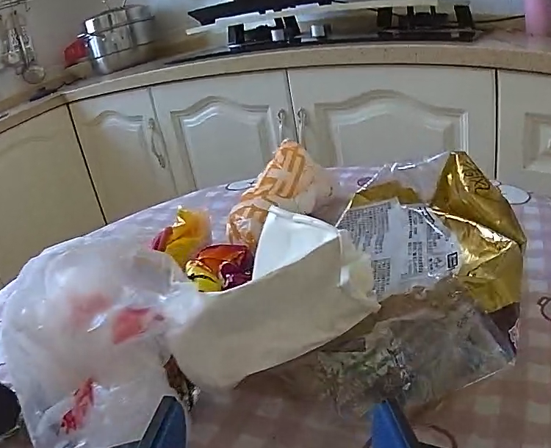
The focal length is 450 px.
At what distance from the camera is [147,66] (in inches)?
50.97

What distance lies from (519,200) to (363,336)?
23.4 cm

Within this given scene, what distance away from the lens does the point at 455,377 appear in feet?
0.50

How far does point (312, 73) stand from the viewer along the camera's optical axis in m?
0.85

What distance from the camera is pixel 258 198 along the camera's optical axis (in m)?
0.32

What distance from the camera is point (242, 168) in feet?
3.48

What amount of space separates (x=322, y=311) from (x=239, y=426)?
0.225 ft

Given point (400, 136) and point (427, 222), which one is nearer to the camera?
point (427, 222)

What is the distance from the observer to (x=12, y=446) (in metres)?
0.19

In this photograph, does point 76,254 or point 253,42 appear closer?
point 76,254

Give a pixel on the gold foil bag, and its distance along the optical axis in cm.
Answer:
(477,228), 19.9 cm

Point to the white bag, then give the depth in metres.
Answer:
[271,308], 0.177 metres

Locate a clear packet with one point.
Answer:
(411, 360)

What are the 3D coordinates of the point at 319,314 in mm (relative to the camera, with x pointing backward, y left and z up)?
(-174, -17, -35)

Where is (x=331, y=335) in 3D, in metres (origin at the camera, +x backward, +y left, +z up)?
(-0.175, -0.022, -0.044)

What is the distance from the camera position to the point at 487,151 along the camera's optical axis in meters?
0.73

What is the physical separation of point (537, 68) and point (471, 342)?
2.146ft

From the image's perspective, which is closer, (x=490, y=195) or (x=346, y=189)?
(x=490, y=195)

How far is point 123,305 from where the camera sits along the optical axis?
176 millimetres

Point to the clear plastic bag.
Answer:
(80, 330)

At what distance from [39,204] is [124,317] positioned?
129.2 centimetres
